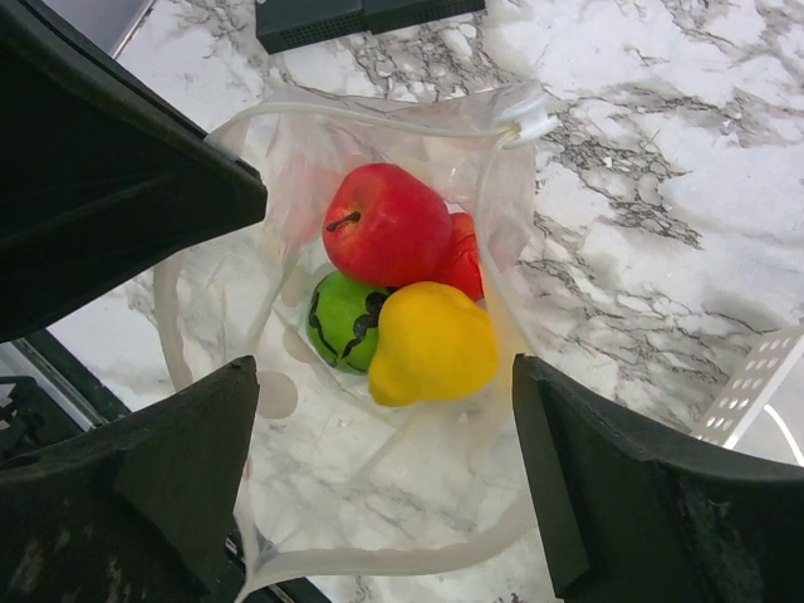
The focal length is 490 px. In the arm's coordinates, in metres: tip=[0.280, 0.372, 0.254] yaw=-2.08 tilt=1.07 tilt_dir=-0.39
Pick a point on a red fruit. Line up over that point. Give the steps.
Red fruit: at (386, 222)
Where the gripper would land: (446, 381)
Gap right in the image ~ -0.028 m
Gap up in the image ~ 0.086 m
Image right, in the arm's axes = (cos(yaw), sin(yaw)) = (cos(-2.08), sin(-2.08)) = (-0.487, -0.873)
Image up, in the arm's axes = (-sin(yaw), cos(yaw)) = (0.873, -0.487)
Move = gap right * image right + gap up * image up = -0.028 * (-0.487, -0.873) + 0.086 * (0.873, -0.487) = (0.089, -0.017) m
New position = tip + move = (0.280, 0.372) + (0.089, -0.017) = (0.369, 0.355) m
Length of the move = sqrt(0.089**2 + (-0.017)**2) = 0.091 m
Lined up before the move (within 0.02 m)? 0.091 >= 0.02, so no
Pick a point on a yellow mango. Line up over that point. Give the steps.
Yellow mango: at (436, 348)
Where the gripper would land: (446, 381)
Gap right in the image ~ -0.004 m
Gap up in the image ~ 0.019 m
Image right, in the arm's axes = (cos(yaw), sin(yaw)) = (cos(-2.08), sin(-2.08)) = (-0.487, -0.873)
Image up, in the arm's axes = (-sin(yaw), cos(yaw)) = (0.873, -0.487)
Move = gap right * image right + gap up * image up = -0.004 * (-0.487, -0.873) + 0.019 * (0.873, -0.487) = (0.019, -0.006) m
New position = tip + move = (0.280, 0.372) + (0.019, -0.006) = (0.299, 0.366) m
Length of the move = sqrt(0.019**2 + (-0.006)**2) = 0.01992 m
Lined up before the move (within 0.02 m)? 0.01992 < 0.02, so yes
